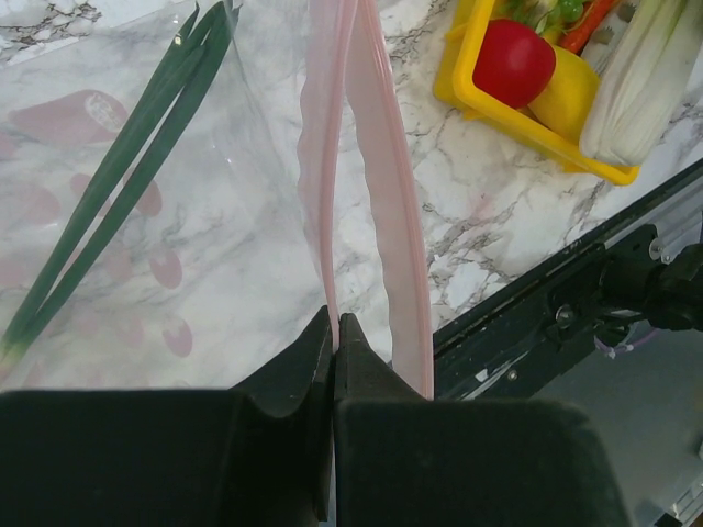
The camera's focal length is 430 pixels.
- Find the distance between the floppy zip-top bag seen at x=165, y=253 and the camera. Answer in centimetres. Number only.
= 33
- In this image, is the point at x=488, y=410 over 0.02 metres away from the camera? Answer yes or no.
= Yes.
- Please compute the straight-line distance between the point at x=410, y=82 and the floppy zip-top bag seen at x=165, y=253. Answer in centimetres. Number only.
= 26
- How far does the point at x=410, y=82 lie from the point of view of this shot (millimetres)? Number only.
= 388
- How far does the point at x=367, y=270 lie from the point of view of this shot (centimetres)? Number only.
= 40
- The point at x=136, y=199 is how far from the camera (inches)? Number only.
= 12
